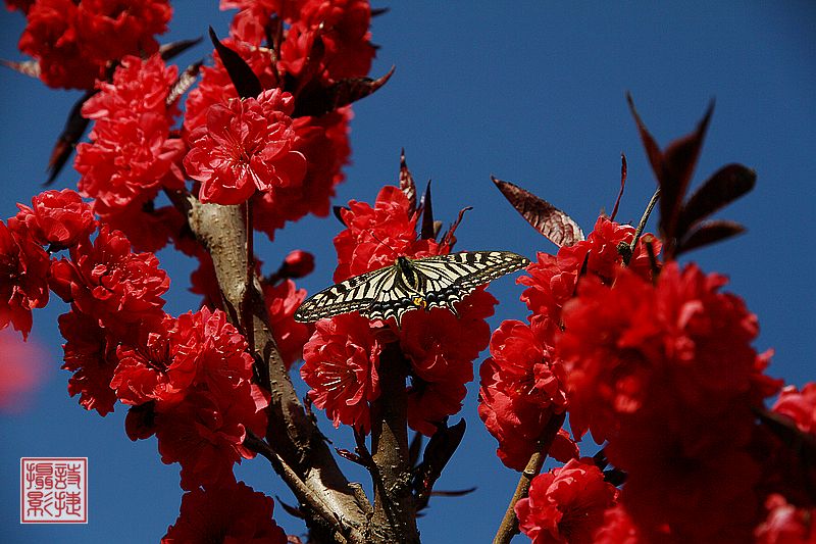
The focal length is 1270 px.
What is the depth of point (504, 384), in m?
0.497
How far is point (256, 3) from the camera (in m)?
0.611
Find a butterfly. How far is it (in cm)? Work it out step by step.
Location: (411, 286)
Endpoints: (295, 312), (527, 259)
Size in pixels = sqrt((527 - 295)**2 + (312 - 259)**2) = 238 px
Physical size ~ 9.3 cm
Distance from the camera = focal length * physical size / size in pixels = 1270 * 9.3 / 238 = 49.6 cm
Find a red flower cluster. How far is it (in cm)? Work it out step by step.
Location: (670, 398)
Endpoints: (629, 272), (715, 541)
Size in pixels = sqrt((715 - 629)**2 + (541 - 272)**2) = 282 px
Physical size ~ 8.4 cm
Distance from the camera = focal length * physical size / size in pixels = 1270 * 8.4 / 282 = 37.8 cm
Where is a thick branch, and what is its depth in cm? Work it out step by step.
Location: (274, 371)
Endpoints: (189, 196), (348, 539)
Size in pixels = sqrt((348 - 189)**2 + (539 - 196)**2) = 378 px
Physical size ~ 16.1 cm
Distance from the camera = focal length * physical size / size in pixels = 1270 * 16.1 / 378 = 54.1 cm
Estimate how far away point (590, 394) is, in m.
0.380
